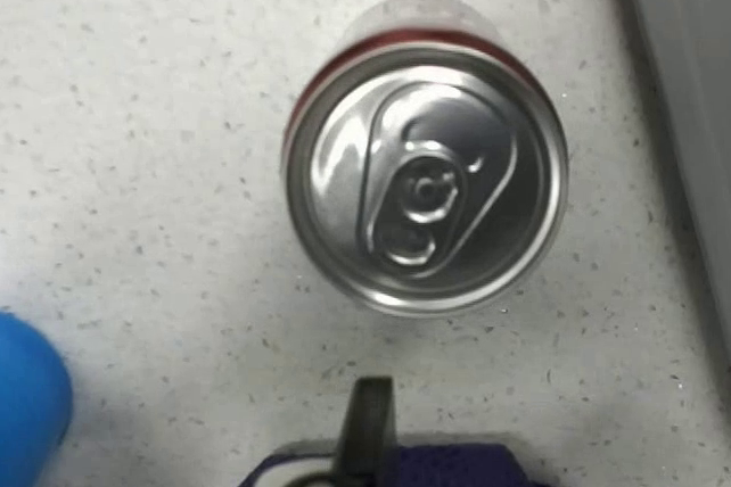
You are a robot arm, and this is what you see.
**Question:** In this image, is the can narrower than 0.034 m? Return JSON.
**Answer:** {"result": false}

